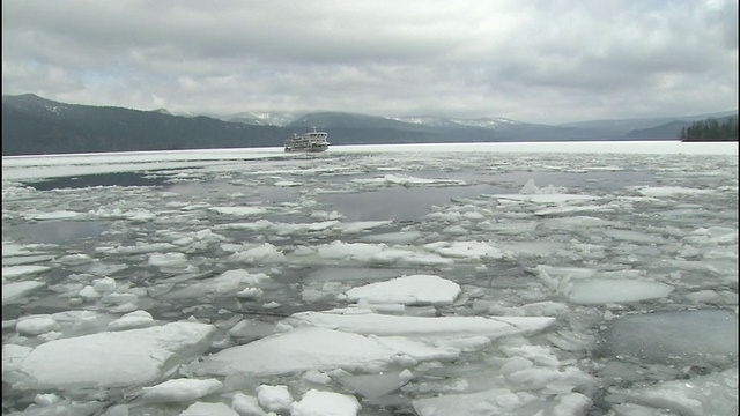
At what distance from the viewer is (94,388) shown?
9.05 ft

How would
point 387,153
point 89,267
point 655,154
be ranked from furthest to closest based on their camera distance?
point 387,153 → point 655,154 → point 89,267

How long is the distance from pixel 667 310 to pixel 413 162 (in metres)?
28.6

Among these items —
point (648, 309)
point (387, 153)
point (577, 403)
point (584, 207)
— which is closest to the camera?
point (577, 403)

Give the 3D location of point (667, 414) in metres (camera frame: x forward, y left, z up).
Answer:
(2.39, -1.51, -1.05)

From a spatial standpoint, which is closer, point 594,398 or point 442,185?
point 594,398

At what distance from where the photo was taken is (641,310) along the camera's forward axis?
3.84 meters

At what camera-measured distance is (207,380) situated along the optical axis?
2.73m

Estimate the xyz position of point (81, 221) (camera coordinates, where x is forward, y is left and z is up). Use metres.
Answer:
(9.11, 5.58, -0.26)

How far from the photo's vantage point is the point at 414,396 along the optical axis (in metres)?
2.63

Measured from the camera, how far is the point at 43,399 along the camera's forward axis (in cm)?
259

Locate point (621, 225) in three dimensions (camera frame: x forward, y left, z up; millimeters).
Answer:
(7430, -3966, -283)

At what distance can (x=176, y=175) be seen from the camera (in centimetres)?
2288

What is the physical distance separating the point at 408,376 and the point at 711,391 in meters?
1.65

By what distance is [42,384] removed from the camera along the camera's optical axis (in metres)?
2.81

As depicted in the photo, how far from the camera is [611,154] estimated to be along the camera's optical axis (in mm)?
36906

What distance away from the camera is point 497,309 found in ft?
12.7

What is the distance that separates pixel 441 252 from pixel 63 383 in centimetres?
409

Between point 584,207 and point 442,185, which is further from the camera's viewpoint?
point 442,185

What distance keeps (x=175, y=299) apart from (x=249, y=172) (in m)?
19.9

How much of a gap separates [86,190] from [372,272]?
1415 cm

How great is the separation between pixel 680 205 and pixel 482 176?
9572 millimetres

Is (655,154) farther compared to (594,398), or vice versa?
(655,154)
